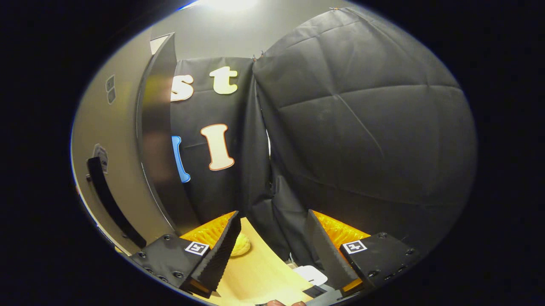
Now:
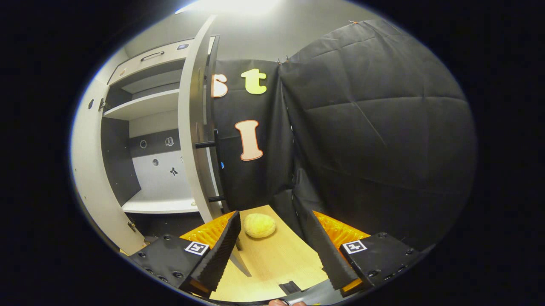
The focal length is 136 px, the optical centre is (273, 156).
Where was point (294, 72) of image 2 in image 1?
[267, 66]
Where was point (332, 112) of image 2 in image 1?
[309, 109]
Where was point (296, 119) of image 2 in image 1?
[270, 120]
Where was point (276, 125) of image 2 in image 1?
[248, 127]
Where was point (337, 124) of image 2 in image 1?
[316, 123]
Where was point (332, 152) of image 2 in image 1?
[312, 159]
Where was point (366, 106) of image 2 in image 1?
[353, 98]
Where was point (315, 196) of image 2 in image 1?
[298, 206]
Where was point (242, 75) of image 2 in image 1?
[211, 74]
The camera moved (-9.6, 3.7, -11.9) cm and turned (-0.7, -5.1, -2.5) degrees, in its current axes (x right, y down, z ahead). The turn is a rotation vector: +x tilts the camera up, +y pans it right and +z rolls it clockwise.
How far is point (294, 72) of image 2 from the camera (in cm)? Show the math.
Same point in image 1: (267, 66)
Lens distortion: too large to triangulate
Estimated depth ~ 78.6 cm
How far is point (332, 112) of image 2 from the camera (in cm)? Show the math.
Same point in image 1: (309, 109)
Lens distortion: too large to triangulate
Estimated depth ~ 59.2 cm
